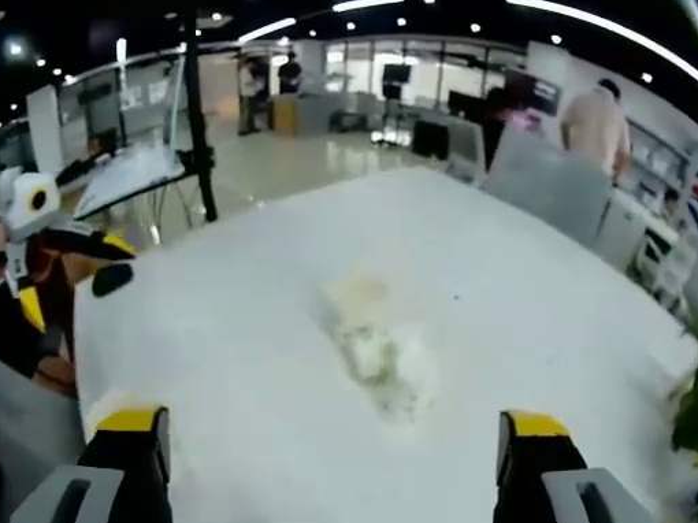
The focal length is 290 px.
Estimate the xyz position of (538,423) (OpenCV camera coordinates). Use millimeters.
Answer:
(73, 58, 79)

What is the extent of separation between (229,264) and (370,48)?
20.494ft

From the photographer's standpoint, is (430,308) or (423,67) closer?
(430,308)

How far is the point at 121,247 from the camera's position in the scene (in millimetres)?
267

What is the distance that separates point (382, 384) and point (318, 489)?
0.139 metres

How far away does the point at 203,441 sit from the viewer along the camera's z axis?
0.242m

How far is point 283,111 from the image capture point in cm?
470.9

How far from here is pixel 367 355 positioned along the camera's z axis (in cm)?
30.9

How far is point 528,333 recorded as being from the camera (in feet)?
1.342

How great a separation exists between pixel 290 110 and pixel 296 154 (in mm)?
1197

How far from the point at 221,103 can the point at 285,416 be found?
6.296m

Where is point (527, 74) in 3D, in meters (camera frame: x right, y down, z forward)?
(1.689, -1.783, 1.917)

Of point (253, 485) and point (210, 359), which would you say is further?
point (210, 359)

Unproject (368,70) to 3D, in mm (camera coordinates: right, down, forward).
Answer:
(466, -3952, 5060)

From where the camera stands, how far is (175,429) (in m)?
0.246

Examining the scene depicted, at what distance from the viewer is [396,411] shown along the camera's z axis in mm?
280

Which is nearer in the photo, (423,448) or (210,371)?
(423,448)

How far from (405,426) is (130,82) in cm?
667.6

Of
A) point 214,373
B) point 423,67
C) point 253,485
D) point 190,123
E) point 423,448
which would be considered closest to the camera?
point 253,485

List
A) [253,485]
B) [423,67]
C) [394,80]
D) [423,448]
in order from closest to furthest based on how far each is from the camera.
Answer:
[253,485], [423,448], [394,80], [423,67]

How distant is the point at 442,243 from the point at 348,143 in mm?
4709

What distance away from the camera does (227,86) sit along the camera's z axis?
15.768 ft

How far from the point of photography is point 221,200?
9.100 ft
